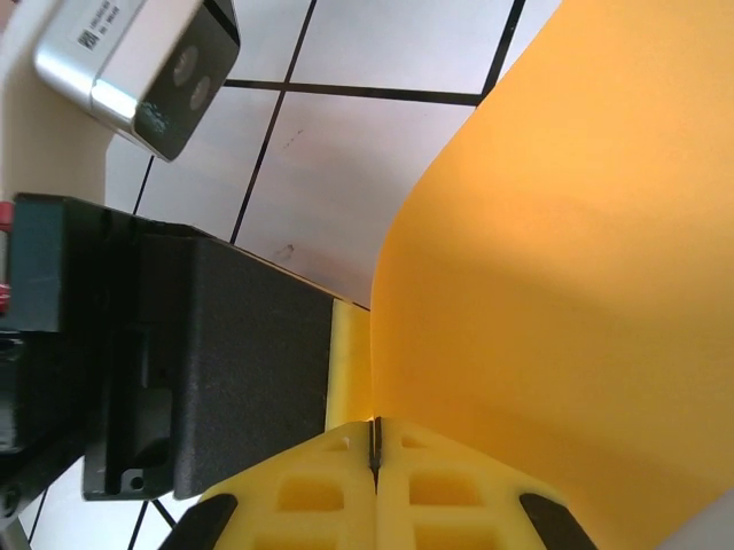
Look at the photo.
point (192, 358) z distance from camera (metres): 0.099
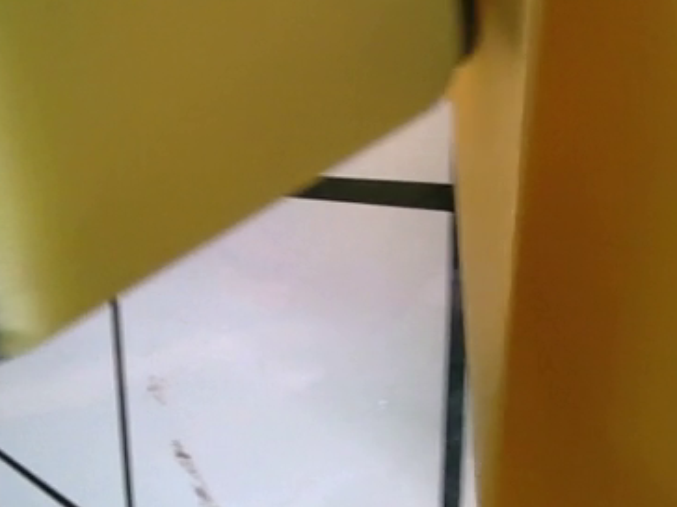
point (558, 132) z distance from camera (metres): 0.087
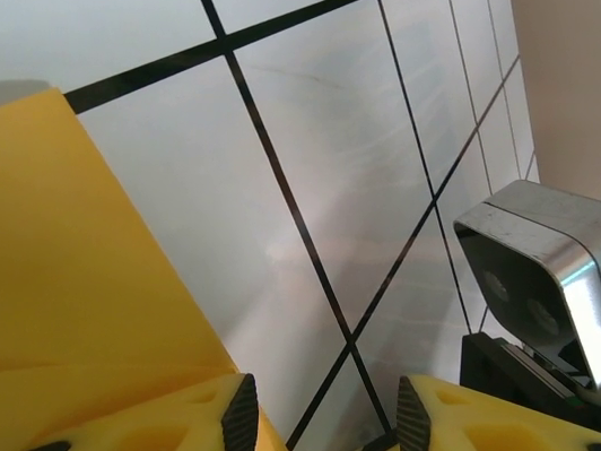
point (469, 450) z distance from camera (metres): 0.060
